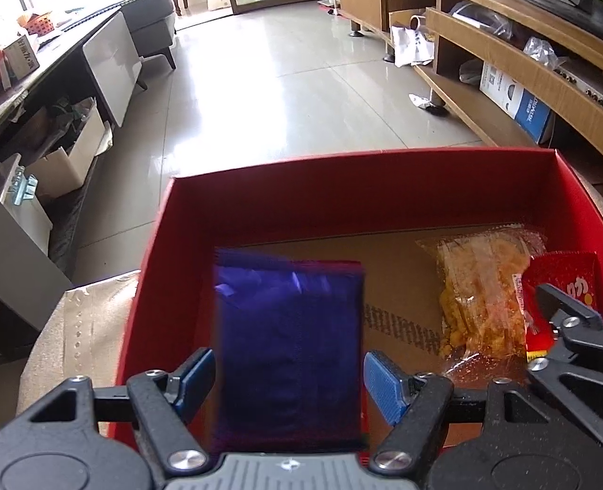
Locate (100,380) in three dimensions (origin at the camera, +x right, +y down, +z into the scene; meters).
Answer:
(-0.141, 0.093, 0.203)

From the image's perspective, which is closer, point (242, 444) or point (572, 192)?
point (242, 444)

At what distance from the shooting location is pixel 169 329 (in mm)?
183

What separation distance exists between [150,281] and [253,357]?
7.7 centimetres

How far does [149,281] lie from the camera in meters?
0.17

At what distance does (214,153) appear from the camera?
833 millimetres

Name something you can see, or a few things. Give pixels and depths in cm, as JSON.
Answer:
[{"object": "floor tiles", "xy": [286, 88], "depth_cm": 103.1}, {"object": "red box", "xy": [362, 192], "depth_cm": 22.9}, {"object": "orange snack pouch", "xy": [479, 296], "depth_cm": 17.6}]

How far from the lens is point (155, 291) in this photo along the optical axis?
177mm

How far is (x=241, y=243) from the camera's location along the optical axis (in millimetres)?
255

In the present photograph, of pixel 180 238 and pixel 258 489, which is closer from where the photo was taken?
pixel 258 489

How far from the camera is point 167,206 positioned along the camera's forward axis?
204 millimetres

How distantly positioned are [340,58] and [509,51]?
83.6 centimetres

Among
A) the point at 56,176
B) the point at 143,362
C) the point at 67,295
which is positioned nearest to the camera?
the point at 143,362

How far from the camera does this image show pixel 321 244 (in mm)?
249

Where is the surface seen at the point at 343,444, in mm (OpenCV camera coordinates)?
(18, 80, 124)

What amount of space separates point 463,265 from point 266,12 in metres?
2.28

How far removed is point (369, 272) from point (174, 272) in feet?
0.41

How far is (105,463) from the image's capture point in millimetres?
49
